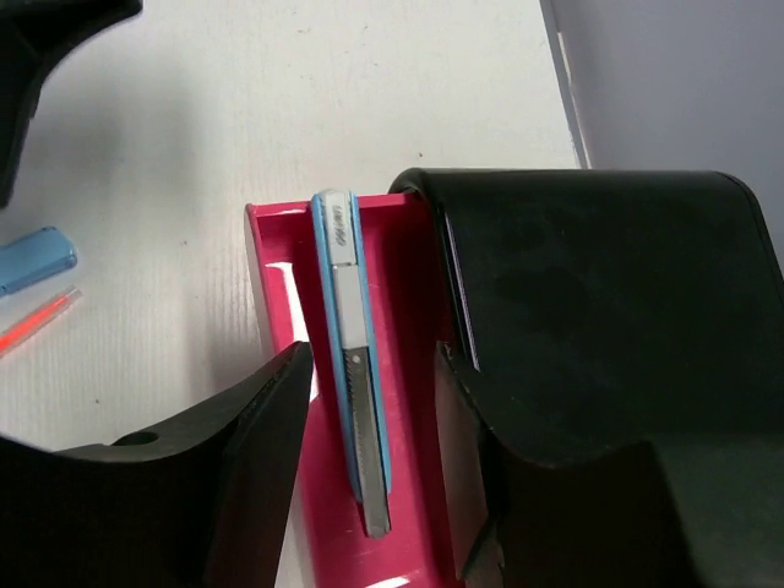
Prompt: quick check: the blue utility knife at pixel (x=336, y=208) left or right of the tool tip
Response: left

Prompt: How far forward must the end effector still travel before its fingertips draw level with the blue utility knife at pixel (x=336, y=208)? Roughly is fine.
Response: about 0.05m

